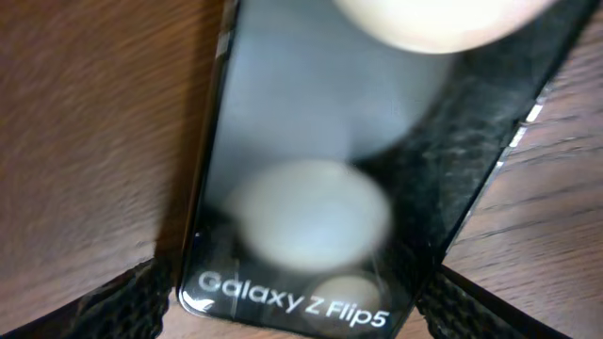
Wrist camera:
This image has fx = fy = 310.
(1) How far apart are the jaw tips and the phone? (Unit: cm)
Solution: About 5.2 centimetres.
